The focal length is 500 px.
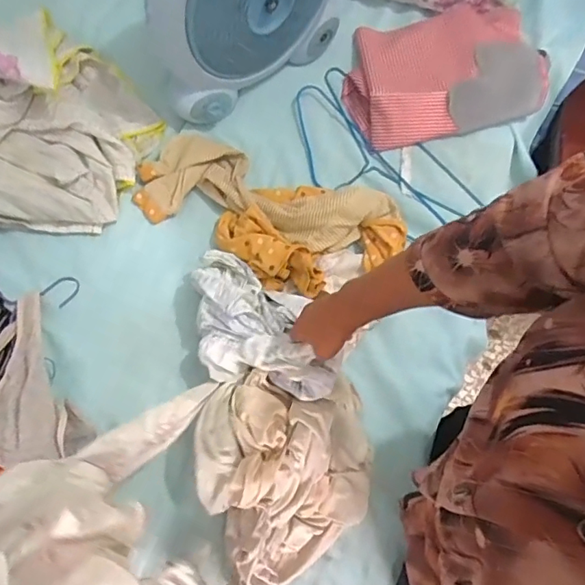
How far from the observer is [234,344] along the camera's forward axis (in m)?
0.692

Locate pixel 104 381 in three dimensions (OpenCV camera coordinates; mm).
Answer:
(-291, 137, 766)

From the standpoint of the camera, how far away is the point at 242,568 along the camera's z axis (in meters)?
0.632

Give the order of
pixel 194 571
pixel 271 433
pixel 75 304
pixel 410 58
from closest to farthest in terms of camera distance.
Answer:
pixel 194 571, pixel 271 433, pixel 75 304, pixel 410 58

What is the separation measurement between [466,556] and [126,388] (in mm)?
609

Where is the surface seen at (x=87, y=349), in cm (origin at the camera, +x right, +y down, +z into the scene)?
(-32.1, 8.8, 77.4)

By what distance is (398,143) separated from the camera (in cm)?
89.4

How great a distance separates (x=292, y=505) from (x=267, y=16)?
0.713 meters

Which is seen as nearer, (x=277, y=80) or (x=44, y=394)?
(x=44, y=394)

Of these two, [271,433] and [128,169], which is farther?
[128,169]

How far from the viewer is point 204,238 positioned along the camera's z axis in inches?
33.12

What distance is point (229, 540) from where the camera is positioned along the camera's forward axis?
0.696 metres

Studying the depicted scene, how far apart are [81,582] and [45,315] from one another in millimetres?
457

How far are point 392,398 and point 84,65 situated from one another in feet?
2.506

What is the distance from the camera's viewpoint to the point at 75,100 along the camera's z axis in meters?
0.823

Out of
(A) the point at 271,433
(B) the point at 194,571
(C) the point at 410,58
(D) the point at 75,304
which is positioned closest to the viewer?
(B) the point at 194,571

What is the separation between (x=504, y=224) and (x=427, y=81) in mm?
608

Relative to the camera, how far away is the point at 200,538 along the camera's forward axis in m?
0.707

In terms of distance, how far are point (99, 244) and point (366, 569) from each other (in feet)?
2.070

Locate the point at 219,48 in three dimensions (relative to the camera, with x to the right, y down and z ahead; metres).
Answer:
(-0.112, -0.373, 0.760)

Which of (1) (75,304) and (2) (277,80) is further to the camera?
(2) (277,80)

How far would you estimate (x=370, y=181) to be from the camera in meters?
0.874

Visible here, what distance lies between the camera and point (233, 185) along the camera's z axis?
814 mm
